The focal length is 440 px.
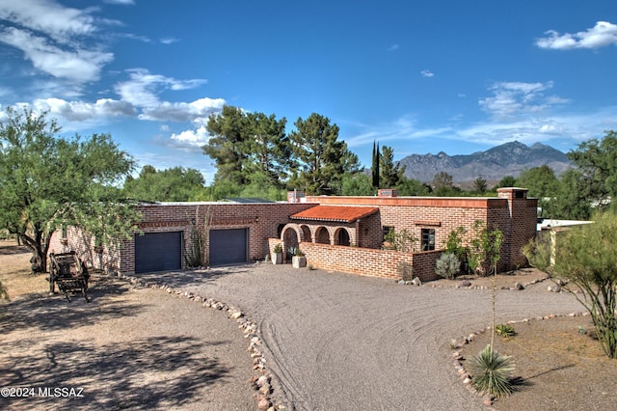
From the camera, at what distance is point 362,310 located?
1234 cm

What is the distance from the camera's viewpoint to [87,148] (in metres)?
18.0

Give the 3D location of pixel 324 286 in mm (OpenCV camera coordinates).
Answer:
(570, 2883, 15609)

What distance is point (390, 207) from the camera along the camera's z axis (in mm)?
20703

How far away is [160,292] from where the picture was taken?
14.4 m

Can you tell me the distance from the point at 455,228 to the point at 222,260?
10.8 meters

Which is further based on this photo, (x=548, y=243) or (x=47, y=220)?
(x=47, y=220)

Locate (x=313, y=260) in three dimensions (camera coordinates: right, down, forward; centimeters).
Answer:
(24, 244, 1953)

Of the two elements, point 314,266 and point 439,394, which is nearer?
point 439,394

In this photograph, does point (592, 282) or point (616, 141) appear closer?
point (592, 282)

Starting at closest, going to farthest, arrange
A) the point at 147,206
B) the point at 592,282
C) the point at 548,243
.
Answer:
1. the point at 592,282
2. the point at 548,243
3. the point at 147,206

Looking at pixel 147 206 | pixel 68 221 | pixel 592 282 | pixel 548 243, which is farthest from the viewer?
pixel 147 206

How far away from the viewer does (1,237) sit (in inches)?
573

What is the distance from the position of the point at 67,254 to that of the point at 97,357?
7994 mm

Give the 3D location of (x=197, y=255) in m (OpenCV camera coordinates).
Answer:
(-5.02, 2.24, 19.66)

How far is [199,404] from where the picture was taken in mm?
6703

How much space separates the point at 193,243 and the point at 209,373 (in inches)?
488

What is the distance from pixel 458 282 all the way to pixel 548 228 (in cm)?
736

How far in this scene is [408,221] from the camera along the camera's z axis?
19.9 m

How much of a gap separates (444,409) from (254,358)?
3707mm

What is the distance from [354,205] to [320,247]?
4624 millimetres

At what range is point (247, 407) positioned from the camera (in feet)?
21.8

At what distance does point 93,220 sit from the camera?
47.5 feet
